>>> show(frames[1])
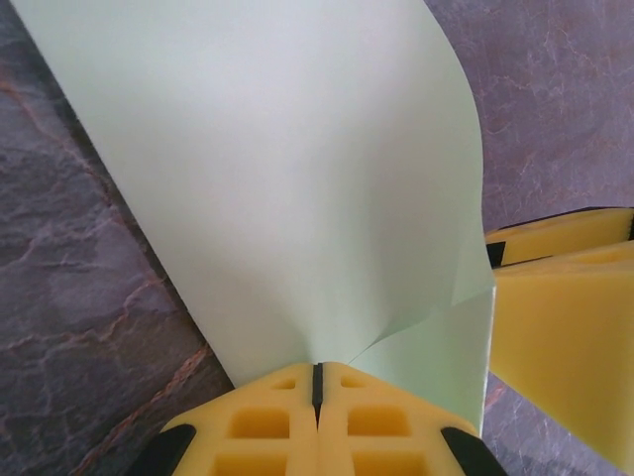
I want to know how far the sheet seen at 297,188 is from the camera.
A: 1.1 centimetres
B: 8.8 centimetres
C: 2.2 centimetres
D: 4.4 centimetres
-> B
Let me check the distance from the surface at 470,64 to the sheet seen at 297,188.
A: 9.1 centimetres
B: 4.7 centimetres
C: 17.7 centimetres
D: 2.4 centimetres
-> A
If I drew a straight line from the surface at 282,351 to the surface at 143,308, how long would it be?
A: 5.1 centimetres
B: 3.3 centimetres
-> B
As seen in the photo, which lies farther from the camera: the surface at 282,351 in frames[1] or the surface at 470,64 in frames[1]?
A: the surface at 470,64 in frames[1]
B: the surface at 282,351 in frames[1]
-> A
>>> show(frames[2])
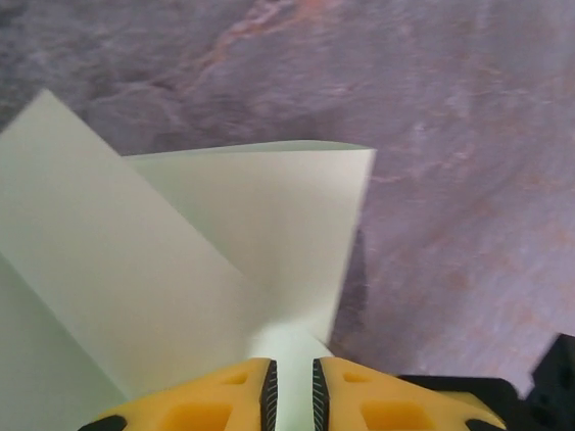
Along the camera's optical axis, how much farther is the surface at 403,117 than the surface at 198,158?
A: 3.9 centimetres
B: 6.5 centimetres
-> A
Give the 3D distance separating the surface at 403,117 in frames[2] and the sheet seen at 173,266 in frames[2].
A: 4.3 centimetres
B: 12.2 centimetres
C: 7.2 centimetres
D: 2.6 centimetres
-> C
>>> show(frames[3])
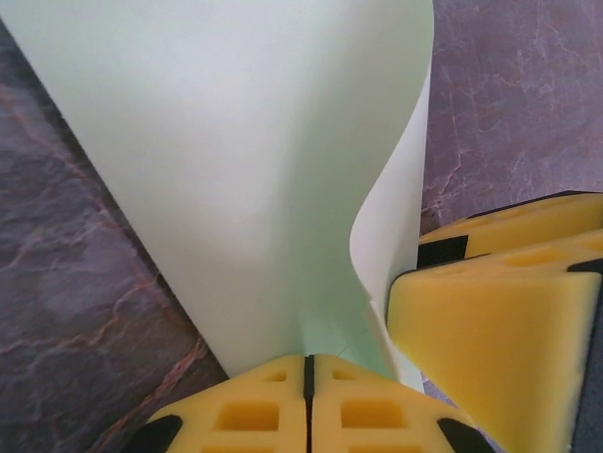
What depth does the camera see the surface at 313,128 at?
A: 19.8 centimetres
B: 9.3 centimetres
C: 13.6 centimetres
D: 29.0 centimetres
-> B
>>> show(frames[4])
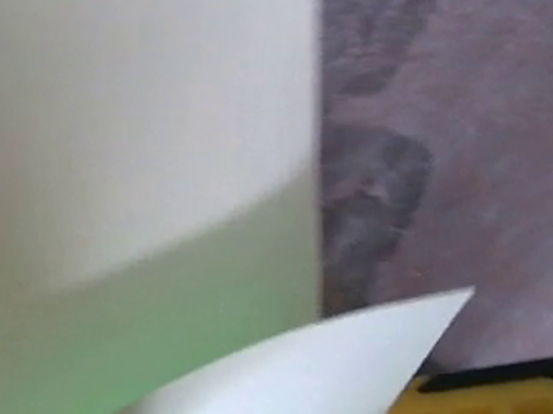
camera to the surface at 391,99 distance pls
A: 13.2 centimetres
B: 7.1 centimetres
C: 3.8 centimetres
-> A
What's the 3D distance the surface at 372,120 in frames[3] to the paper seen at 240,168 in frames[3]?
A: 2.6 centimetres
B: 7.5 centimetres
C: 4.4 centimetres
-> C
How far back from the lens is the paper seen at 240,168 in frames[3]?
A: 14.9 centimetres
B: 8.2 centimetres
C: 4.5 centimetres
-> B
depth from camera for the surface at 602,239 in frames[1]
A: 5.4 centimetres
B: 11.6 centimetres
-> B
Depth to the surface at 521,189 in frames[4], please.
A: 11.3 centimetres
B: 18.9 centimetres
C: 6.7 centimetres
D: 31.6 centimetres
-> B
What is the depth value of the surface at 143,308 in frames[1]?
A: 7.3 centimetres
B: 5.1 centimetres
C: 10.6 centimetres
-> A
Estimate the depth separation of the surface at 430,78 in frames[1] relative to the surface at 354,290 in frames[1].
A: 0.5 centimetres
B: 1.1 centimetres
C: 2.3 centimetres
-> C
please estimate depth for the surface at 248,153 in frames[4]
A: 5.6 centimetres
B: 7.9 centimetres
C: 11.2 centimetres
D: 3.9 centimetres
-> C
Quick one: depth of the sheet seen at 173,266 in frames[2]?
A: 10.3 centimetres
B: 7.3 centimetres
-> B
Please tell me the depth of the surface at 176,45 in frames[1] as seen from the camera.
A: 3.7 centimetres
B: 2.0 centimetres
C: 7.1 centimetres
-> C
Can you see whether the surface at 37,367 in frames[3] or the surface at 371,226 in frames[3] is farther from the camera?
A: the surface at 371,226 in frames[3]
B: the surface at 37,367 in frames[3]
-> A
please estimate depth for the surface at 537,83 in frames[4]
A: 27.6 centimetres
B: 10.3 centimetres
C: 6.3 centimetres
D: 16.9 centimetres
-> D
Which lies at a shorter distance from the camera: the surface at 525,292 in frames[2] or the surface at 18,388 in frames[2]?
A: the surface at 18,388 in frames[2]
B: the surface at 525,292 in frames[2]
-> A
